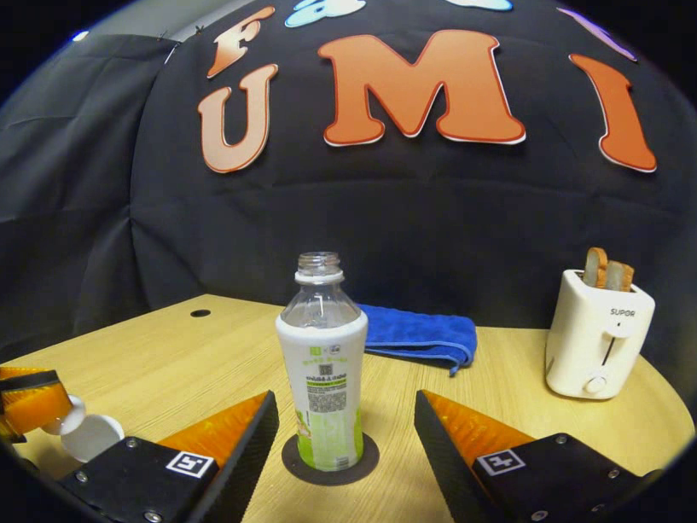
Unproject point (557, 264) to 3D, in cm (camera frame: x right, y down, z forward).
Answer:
(35.5, -0.1, 36.7)

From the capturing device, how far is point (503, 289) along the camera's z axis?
42.5 cm

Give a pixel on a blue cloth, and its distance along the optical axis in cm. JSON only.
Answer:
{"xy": [421, 334], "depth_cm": 39.7}

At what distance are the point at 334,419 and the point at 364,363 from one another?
0.234 metres

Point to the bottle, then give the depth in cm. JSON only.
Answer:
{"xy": [323, 366], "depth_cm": 14.6}

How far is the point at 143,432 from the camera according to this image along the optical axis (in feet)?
0.624

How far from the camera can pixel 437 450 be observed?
8.7 cm

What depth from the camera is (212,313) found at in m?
0.592

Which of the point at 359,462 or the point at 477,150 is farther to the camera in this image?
the point at 477,150

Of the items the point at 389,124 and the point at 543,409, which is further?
the point at 389,124

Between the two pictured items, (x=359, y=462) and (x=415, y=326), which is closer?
(x=359, y=462)

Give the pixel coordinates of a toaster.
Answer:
[598, 334]

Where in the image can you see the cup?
[93, 436]

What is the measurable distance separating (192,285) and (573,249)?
0.948 meters

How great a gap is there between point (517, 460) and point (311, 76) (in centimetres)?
66.2

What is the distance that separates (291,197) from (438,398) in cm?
50.6

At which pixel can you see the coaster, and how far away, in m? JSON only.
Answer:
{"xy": [333, 477], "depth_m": 0.170}

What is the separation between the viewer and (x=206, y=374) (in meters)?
0.339

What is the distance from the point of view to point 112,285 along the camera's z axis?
2.156ft

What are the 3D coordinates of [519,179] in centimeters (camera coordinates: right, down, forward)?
(27.2, -15.3, 35.8)

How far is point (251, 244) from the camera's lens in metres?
0.622

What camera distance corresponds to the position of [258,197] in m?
0.577
